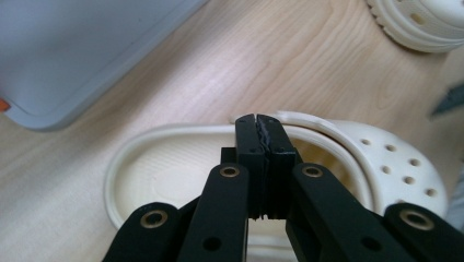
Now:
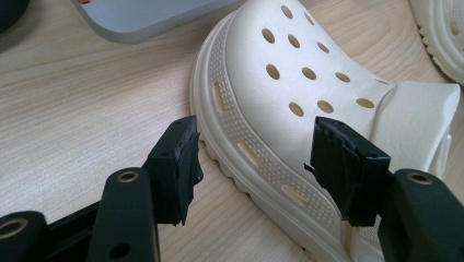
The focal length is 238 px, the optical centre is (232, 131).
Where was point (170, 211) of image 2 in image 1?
on the gripper
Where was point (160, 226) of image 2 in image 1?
out of view
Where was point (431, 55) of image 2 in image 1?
[382, 25]
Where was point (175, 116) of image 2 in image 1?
hidden
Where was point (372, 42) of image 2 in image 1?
[313, 34]
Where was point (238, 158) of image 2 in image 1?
hidden
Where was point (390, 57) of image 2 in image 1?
[334, 44]
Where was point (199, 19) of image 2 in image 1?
[124, 78]
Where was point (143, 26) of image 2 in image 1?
[67, 112]
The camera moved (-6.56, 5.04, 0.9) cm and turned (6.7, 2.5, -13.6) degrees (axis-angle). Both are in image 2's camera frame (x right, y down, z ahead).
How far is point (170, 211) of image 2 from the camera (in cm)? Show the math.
Same point in image 1: it moves with the camera, so can't triangulate
Depth ≈ 7.5 cm
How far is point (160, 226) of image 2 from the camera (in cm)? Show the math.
Same point in image 1: out of view, so can't triangulate
Depth ≈ 14.4 cm
